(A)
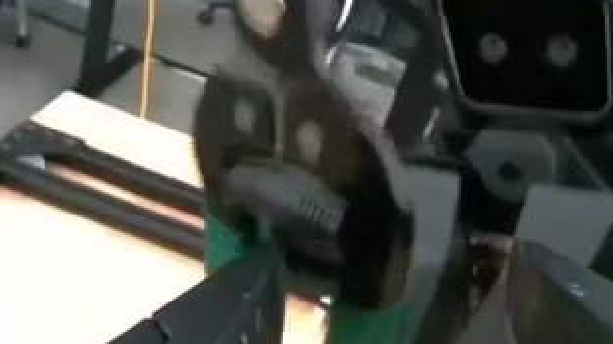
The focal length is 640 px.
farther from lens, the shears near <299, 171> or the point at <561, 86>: the point at <561, 86>
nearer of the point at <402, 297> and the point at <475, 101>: the point at <402, 297>
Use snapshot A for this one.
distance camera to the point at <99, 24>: 2105 mm
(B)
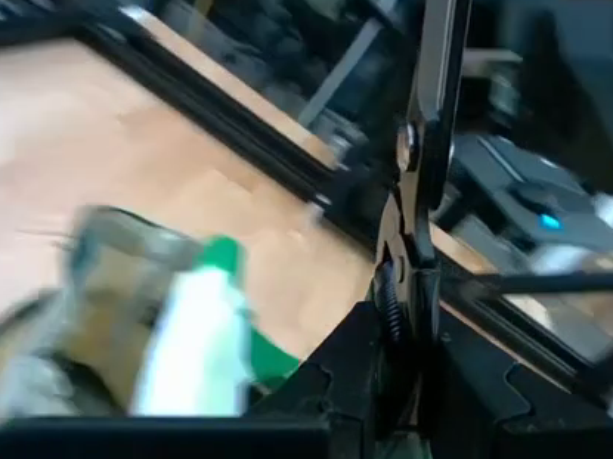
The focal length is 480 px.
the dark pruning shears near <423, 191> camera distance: 97 mm
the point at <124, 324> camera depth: 153 mm
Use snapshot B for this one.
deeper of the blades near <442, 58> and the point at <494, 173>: the point at <494, 173>
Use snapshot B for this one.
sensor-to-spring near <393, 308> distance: 98 mm
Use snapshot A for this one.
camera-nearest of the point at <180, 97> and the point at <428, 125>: the point at <428, 125>
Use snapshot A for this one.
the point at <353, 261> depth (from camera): 104 mm
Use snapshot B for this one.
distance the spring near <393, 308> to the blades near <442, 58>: 52 mm
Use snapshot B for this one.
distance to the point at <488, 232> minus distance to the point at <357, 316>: 734 mm
